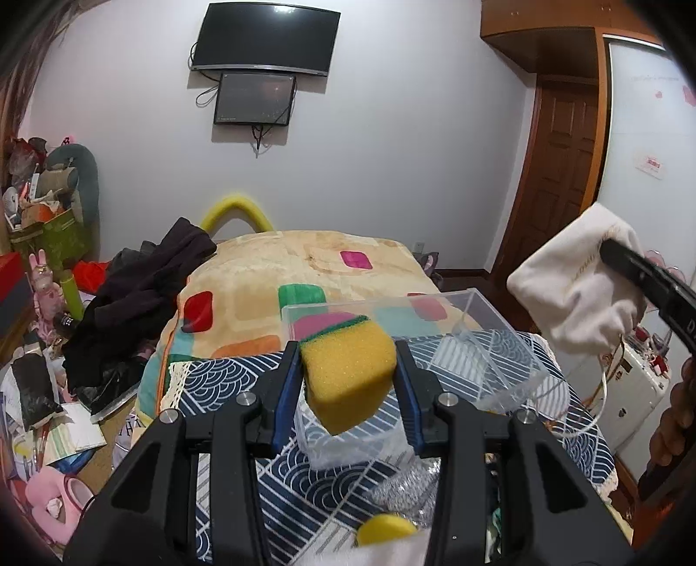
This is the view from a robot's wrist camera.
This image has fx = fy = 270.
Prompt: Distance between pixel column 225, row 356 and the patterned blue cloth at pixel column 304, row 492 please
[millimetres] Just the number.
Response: 337

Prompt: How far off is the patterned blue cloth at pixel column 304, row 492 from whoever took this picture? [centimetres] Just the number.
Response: 17.6

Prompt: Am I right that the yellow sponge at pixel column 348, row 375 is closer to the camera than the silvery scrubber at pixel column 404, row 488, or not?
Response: Yes

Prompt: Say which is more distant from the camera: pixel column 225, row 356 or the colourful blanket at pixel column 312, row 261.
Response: colourful blanket at pixel column 312, row 261

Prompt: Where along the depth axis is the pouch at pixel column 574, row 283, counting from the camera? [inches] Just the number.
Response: 5.1

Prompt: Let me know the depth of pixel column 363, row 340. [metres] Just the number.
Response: 0.113

